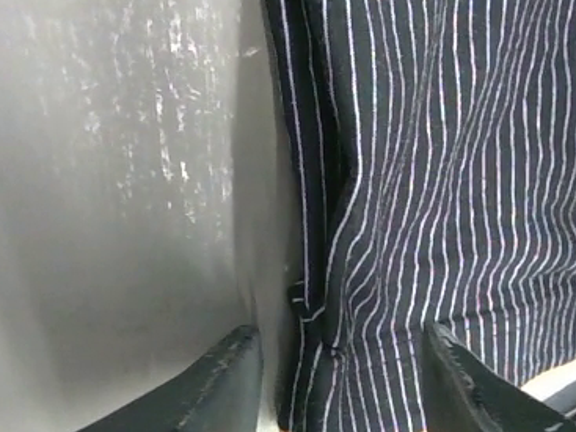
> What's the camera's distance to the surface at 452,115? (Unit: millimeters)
161 mm
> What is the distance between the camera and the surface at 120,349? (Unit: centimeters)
13.3 cm
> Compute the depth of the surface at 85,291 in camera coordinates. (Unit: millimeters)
126 mm
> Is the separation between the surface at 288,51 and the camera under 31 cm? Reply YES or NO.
YES
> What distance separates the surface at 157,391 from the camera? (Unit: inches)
4.0 in
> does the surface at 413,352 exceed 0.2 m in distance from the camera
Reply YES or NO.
NO
